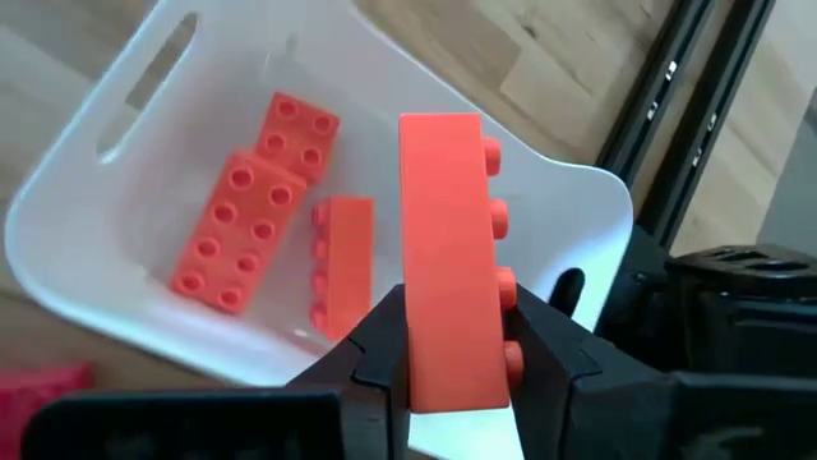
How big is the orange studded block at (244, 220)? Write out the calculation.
Physical size ≈ 6.3 cm
Endpoints: (205, 301), (272, 163)
Apparent size = √((272 − 205)² + (301 − 163)²) = 153 px
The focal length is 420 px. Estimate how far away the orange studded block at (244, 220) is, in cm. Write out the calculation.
Distance = focal length × physical size / apparent size = 420 × 6.3 / 153 = 17.3 cm
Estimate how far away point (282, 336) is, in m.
0.21
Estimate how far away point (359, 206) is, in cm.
18.5
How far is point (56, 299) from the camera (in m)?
0.11
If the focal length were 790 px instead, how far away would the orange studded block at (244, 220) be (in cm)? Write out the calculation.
Distance = focal length × physical size / apparent size = 790 × 6.3 / 153 = 32.5 cm
